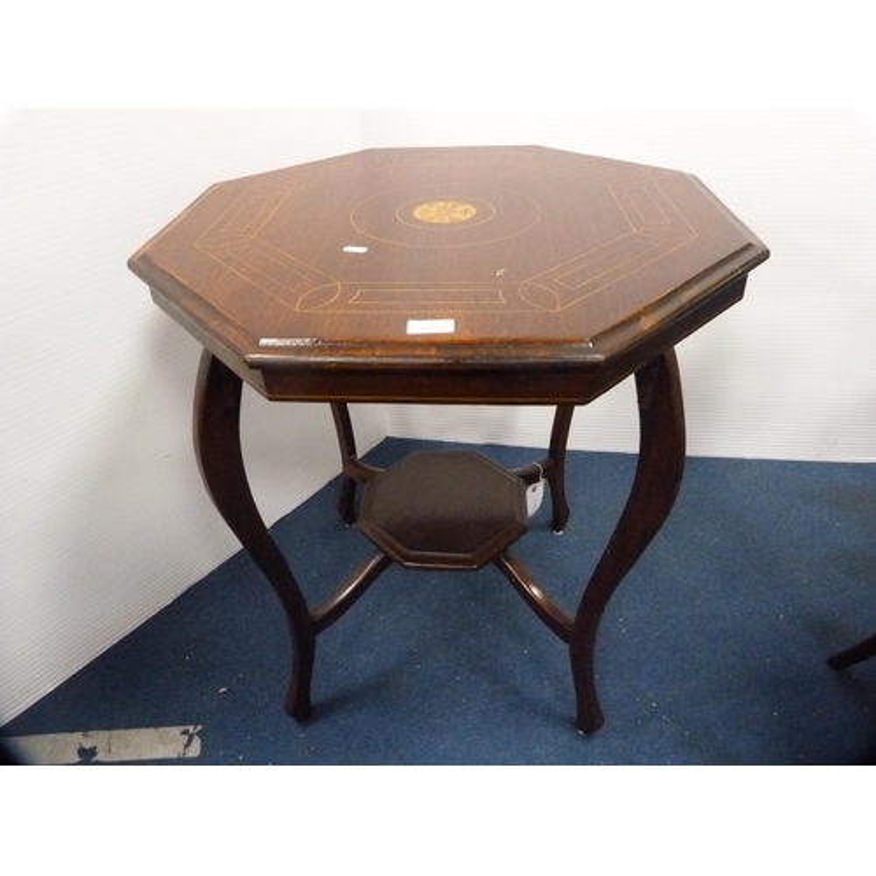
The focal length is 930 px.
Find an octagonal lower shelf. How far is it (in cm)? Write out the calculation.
Location: (444, 510)
Opposite edges: (360, 512), (524, 508)
Size in pixels = sqrt((524 - 360)^2 + (512 - 508)^2) = 164 px
Physical size: about 23.0 cm
Depth = focal length * physical size / size in pixels = 930 * 23.0 / 164 = 130.4 cm
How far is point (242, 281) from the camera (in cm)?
89.6
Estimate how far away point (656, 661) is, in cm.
131.8
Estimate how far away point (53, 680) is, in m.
1.307
